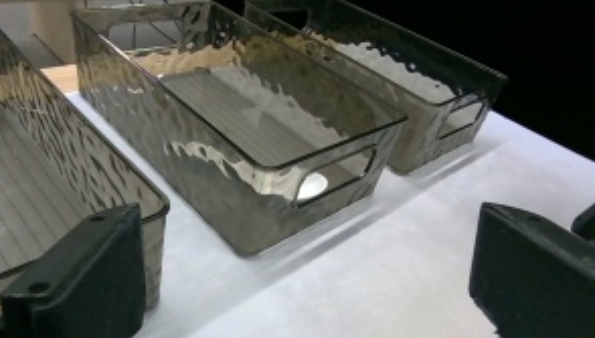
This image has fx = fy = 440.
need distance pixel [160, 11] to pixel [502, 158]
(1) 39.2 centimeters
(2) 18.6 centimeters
(1)
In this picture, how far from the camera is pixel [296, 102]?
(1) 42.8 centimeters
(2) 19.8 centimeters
(1)
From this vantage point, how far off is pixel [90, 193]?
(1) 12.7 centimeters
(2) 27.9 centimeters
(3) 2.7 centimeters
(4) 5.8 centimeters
(2)
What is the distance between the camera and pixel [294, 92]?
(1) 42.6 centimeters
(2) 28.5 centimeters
(1)
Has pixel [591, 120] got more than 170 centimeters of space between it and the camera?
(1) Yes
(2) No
(2)
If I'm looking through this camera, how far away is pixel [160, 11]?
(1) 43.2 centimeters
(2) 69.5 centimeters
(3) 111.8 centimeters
(1)
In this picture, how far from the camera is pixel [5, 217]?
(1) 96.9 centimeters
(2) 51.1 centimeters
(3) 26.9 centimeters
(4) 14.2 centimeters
(3)
